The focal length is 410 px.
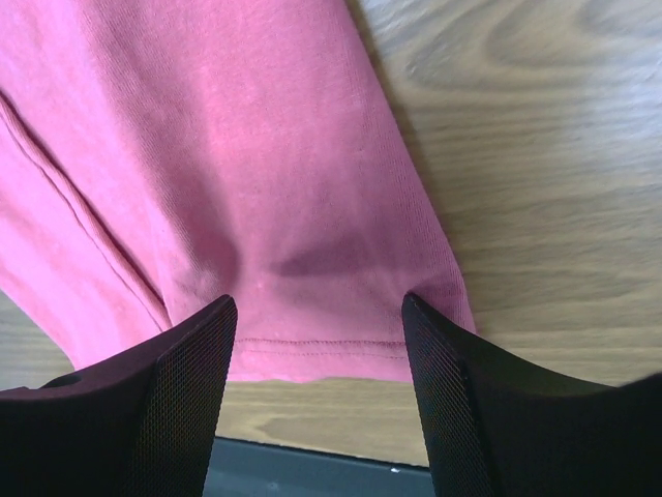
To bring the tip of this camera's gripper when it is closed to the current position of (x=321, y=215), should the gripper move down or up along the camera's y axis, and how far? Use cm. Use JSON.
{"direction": "up", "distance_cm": 3.1}

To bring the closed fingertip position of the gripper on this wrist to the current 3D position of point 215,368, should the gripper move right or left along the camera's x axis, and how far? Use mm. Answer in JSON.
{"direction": "left", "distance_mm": 30}

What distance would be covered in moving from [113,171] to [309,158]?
0.298 feet

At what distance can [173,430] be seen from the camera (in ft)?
0.30

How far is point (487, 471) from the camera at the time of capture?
0.231ft

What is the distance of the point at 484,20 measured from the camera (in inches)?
3.73

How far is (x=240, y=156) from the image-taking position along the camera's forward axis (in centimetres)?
13.8

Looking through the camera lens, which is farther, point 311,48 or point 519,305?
point 519,305

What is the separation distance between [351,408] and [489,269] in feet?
0.36

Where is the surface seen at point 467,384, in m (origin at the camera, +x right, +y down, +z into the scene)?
(0.026, 0.026, 0.080)

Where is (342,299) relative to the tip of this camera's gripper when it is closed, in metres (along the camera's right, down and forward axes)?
(0.010, -0.001, 0.007)

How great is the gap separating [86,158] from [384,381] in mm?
159

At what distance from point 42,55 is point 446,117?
144mm

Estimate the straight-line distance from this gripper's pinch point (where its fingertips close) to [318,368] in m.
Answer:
0.05

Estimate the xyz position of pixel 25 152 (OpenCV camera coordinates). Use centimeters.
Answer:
(-13.5, -4.3, 17.5)

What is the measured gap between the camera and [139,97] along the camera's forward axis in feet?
0.44

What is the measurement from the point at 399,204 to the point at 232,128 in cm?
6.0

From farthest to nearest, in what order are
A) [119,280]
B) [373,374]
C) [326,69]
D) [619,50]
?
[119,280] → [373,374] → [326,69] → [619,50]

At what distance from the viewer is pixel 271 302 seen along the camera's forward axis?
0.17 metres

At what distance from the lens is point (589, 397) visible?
43 millimetres

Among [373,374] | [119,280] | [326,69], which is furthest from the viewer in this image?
[119,280]

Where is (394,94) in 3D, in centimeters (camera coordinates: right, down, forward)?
(1.7, -4.3, 11.1)

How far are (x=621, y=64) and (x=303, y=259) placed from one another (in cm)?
10.7

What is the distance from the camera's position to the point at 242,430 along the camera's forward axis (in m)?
0.26

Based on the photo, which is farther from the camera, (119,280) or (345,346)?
(119,280)

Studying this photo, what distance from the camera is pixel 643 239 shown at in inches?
4.32

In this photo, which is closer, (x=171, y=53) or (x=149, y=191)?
(x=171, y=53)
